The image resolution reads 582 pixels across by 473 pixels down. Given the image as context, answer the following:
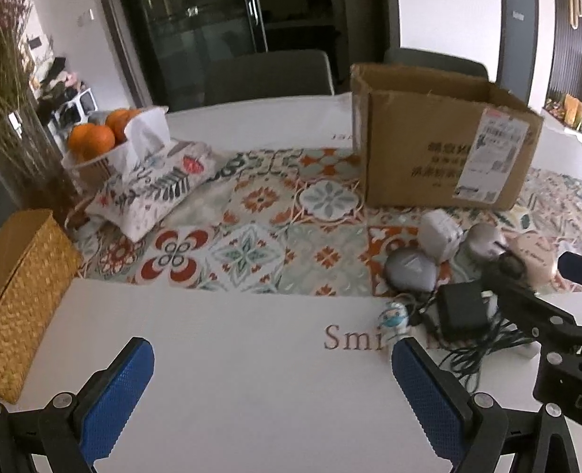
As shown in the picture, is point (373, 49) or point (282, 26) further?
point (282, 26)

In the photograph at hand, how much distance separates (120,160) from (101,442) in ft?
1.225

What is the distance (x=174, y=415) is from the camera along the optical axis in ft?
0.683

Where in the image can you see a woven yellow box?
(10,296)

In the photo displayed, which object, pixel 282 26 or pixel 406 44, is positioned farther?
pixel 282 26

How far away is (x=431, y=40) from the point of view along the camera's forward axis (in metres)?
1.138

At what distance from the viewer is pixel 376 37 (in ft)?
4.444

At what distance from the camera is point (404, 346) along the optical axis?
0.328ft

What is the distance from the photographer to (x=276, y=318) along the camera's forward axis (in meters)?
0.272

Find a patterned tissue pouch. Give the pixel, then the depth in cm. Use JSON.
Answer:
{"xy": [153, 187], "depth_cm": 36.7}

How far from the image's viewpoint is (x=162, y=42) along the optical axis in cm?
135.7

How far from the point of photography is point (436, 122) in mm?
269

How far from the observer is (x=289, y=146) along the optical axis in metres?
0.505

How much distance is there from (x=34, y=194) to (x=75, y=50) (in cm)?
174.0

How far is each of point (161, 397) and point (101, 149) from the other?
44.5 cm

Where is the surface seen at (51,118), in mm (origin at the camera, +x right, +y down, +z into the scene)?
(-1567, -836, 1323)

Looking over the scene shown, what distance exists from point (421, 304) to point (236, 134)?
485 millimetres

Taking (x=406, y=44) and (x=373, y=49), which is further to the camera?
(x=373, y=49)

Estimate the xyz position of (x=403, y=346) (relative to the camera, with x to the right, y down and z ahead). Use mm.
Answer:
(44, 41, 100)
